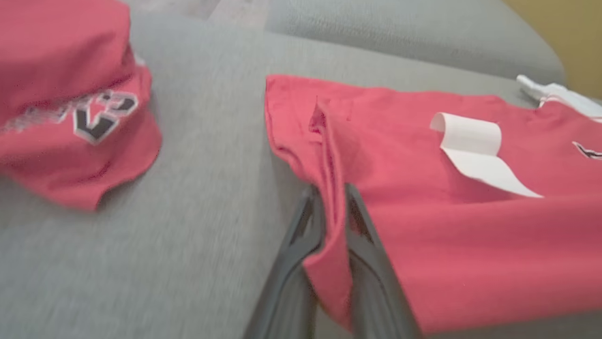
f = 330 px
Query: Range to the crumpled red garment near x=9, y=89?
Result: 17.5cm
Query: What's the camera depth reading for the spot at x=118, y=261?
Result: 15.6cm
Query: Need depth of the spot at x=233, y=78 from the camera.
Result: 27.0cm
